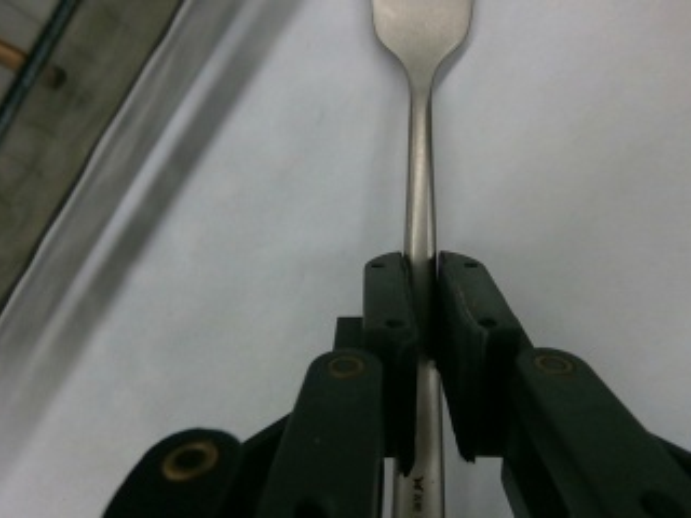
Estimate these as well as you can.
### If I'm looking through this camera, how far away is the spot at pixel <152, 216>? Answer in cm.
12.1 centimetres

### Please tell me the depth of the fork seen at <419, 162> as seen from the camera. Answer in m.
0.112 metres

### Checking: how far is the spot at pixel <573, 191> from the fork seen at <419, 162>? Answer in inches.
1.5 inches

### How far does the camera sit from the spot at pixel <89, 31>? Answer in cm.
9.4 centimetres

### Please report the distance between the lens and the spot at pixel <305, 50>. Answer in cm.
11.4 centimetres

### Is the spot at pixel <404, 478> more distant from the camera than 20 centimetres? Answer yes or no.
No

